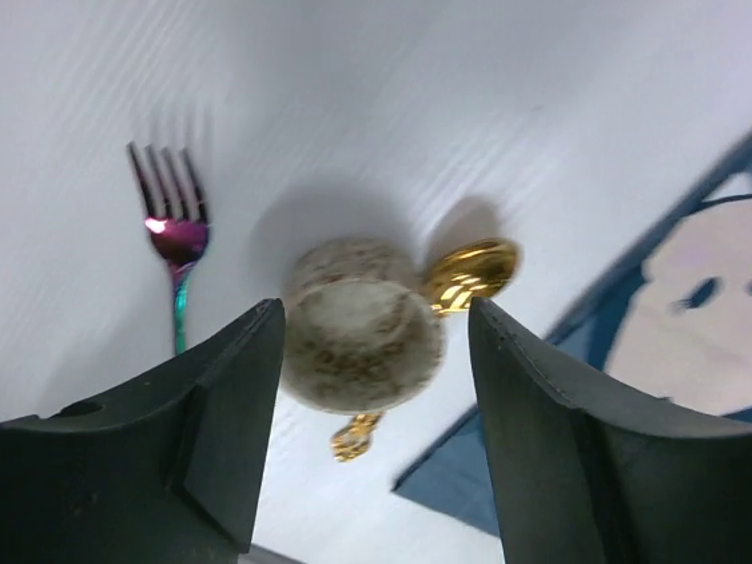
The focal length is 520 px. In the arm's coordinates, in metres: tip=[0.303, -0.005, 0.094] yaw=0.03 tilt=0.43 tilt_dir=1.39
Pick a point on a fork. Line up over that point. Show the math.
Fork: at (175, 222)
Where the gripper would land: (358, 205)
Gap right in the image ≈ -0.077 m
Gap up in the image ≈ -0.005 m
Image right, in the arm's axes = (cos(yaw), sin(yaw)) = (cos(0.03), sin(0.03)) = (1.000, 0.030)
Image up, in the arm's axes = (-sin(yaw), cos(yaw)) = (-0.030, 1.000)
Move = gap right · image right + gap up · image up = -0.077 · (1.000, 0.030) + (-0.005) · (-0.030, 1.000) = (-0.077, -0.007) m
Target = tip + move = (0.303, -0.005) + (-0.077, -0.007) = (0.226, -0.012) m
Length of the move = √((-0.077)² + (-0.007)²) = 0.077 m
Lined up already (within 0.02 m)? 0.077 ≥ 0.02, so no
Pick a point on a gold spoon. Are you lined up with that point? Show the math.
Gold spoon: at (478, 269)
Where the gripper would land: (358, 205)
Gap right in the image ≈ 0.050 m
Gap up in the image ≈ -0.026 m
Image right, in the arm's axes = (cos(yaw), sin(yaw)) = (cos(0.03), sin(0.03)) = (1.000, 0.030)
Image up, in the arm's axes = (-sin(yaw), cos(yaw)) = (-0.030, 1.000)
Move = gap right · image right + gap up · image up = 0.050 · (1.000, 0.030) + (-0.026) · (-0.030, 1.000) = (0.051, -0.024) m
Target = tip + move = (0.303, -0.005) + (0.051, -0.024) = (0.354, -0.029) m
Length of the move = √(0.051² + (-0.024)²) = 0.056 m
Lined up (within 0.02 m)? 0.056 ≥ 0.02, so no
